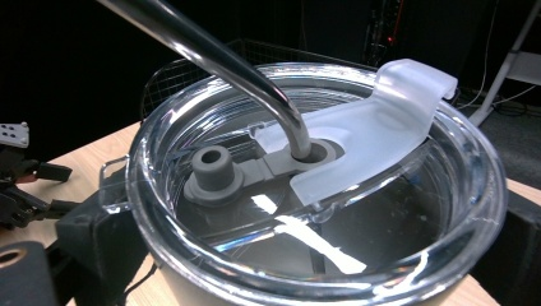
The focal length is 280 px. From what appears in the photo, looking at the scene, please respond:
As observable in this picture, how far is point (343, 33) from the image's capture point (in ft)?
5.501

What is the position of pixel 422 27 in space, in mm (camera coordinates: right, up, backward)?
(948, 778, -1707)

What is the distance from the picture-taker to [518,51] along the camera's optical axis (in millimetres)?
1511

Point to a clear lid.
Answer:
[319,191]

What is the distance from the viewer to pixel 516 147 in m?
1.490

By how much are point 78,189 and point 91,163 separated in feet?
0.204

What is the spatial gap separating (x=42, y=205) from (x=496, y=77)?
82.64 inches

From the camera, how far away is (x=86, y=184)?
43.2cm

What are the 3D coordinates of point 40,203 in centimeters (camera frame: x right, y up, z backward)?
(-27.9, -6.1, -33.4)

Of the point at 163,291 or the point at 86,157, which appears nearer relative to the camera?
the point at 163,291

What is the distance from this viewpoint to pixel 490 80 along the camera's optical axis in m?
1.740

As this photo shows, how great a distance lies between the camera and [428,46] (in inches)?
67.54

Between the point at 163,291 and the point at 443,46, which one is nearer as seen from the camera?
the point at 163,291

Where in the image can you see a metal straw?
(211,58)

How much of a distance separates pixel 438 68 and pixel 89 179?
6.267 feet

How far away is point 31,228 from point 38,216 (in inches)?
2.09

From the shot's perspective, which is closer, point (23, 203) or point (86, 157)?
point (23, 203)

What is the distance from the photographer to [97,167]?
46.2 centimetres

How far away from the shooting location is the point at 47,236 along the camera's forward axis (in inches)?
13.93
